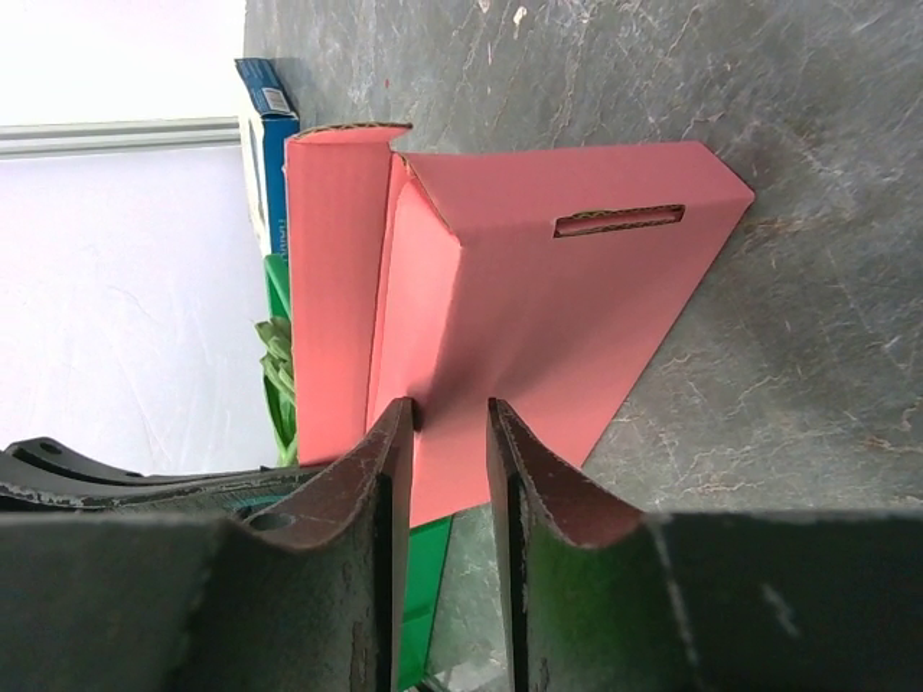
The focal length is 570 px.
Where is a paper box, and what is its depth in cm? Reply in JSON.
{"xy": [527, 277], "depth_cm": 11.9}
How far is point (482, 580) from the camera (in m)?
0.346
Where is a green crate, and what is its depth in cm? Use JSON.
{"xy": [427, 539], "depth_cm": 37.0}
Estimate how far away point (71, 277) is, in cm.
71.2
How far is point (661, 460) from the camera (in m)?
0.184
